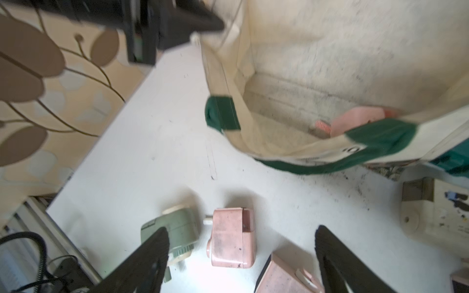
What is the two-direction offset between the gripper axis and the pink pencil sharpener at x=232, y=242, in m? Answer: left: 0.006 m and down: 0.145 m
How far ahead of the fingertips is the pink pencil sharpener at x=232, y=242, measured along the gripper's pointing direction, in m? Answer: 0.097 m
